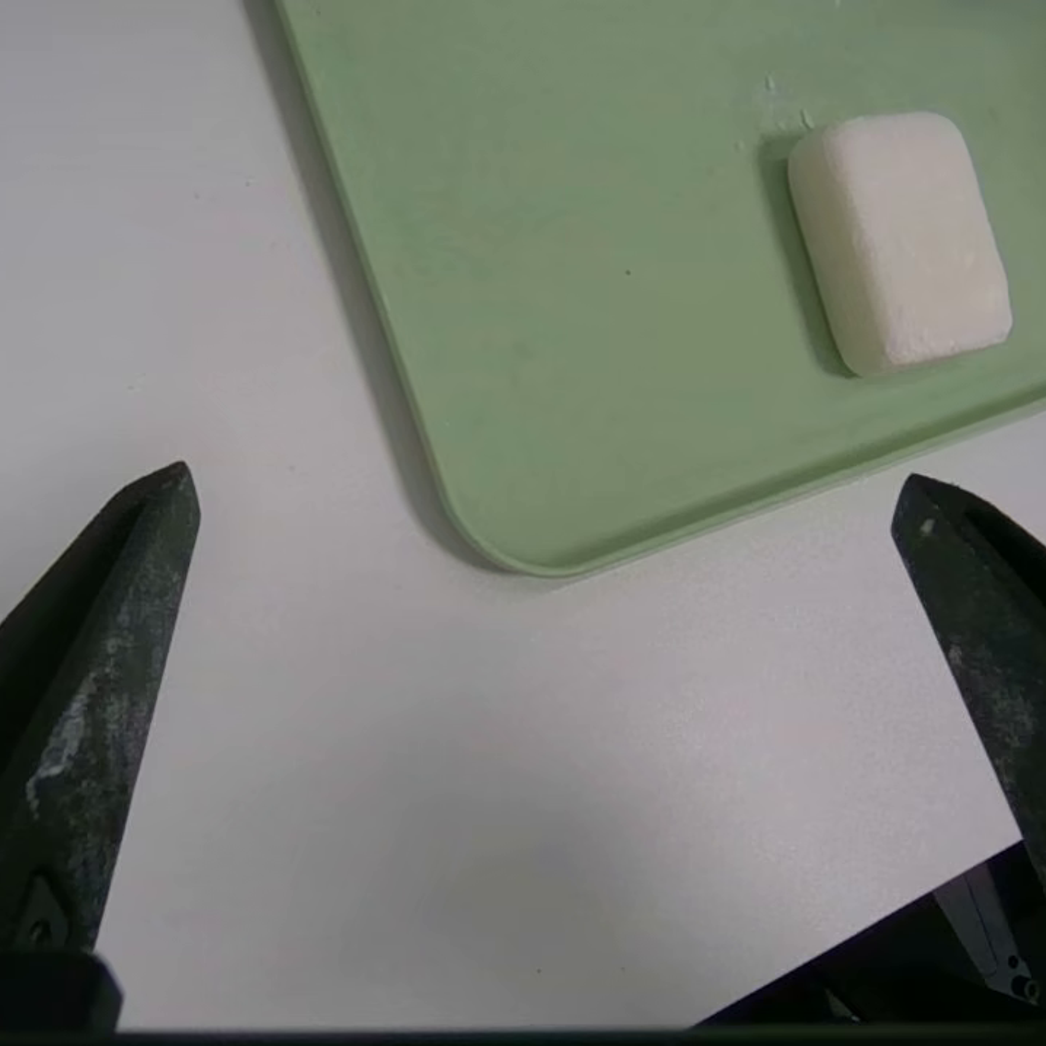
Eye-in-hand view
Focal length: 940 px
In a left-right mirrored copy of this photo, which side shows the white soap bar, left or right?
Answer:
left
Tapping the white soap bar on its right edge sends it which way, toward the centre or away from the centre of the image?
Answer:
toward the centre
